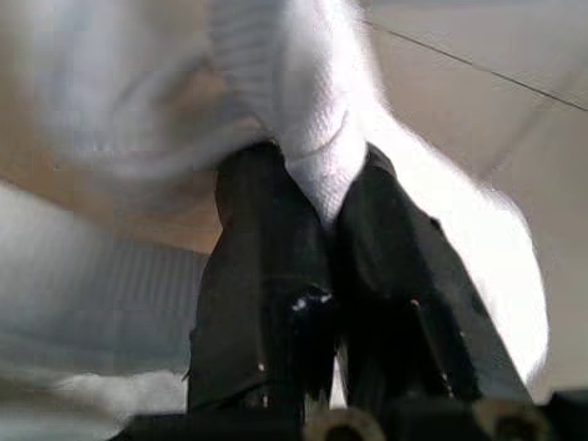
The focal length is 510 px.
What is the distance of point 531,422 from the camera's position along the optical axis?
0.063m

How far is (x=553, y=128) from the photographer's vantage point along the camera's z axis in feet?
2.808

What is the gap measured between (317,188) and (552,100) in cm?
94.8

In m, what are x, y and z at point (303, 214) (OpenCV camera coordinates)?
(0.001, -0.001, 0.064)

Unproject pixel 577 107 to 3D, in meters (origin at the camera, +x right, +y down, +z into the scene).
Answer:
(0.479, -0.191, 0.863)

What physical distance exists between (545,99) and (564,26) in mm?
174

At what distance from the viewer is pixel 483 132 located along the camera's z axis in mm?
882

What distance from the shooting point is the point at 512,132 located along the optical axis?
86.9 centimetres

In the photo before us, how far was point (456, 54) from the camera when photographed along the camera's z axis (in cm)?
98.0

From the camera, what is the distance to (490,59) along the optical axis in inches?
37.47

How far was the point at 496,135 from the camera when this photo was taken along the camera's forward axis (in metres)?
0.874

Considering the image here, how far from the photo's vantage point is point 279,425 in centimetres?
6.1

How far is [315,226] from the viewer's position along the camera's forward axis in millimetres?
64

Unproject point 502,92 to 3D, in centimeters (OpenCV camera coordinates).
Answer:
(37.3, -22.9, 90.9)
